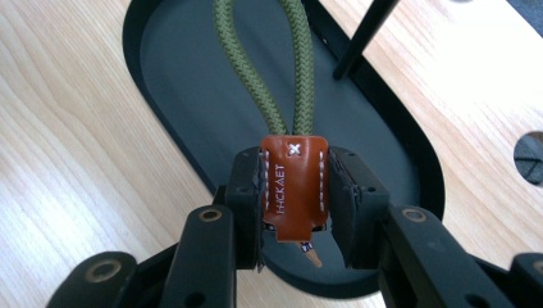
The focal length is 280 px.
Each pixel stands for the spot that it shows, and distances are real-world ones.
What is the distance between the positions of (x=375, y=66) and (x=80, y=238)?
0.927ft

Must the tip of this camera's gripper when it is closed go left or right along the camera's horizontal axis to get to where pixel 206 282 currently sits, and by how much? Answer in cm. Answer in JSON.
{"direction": "left", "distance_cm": 2.0}

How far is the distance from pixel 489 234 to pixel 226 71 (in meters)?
0.259

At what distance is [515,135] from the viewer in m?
0.240

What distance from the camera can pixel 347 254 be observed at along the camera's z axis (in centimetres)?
7.9

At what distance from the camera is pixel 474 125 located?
0.788 feet

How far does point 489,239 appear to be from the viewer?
0.227 meters

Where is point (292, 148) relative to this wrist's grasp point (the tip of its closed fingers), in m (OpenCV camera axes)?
(-0.002, -0.008, -0.018)

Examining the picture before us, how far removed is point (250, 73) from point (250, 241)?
5.6cm

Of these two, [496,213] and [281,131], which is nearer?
[281,131]

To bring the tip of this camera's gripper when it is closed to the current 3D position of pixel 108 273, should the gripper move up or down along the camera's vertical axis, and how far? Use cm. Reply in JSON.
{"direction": "down", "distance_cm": 1.7}

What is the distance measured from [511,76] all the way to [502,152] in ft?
0.231

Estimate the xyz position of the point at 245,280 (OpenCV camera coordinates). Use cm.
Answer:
(-2.0, 9.9, 21.6)

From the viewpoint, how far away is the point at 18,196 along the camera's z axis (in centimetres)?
21.9

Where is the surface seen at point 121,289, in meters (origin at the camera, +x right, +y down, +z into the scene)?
(-0.027, 0.025, 0.050)

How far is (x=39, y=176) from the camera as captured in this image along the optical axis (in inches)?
8.72

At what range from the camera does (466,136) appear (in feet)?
0.783

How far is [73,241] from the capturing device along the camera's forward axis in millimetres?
216

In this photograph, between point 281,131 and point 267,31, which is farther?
point 267,31

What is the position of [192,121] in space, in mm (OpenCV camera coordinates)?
(-65, -27, 232)

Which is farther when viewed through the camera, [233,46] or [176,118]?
[176,118]

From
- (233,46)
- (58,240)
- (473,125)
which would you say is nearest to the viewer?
(233,46)

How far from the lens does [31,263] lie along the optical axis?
0.697 feet

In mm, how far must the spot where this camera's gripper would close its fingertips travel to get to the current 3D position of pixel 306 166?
18

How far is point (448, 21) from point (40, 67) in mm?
362

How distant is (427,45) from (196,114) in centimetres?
21.4

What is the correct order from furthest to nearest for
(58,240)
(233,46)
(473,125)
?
(473,125)
(58,240)
(233,46)
